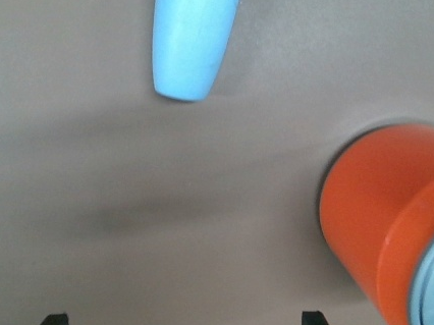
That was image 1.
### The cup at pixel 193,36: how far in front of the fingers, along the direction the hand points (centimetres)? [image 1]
20.7 cm

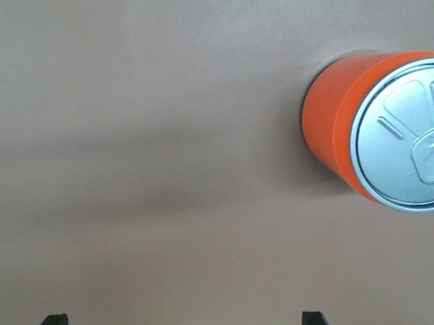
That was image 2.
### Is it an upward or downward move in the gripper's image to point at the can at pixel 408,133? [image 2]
up

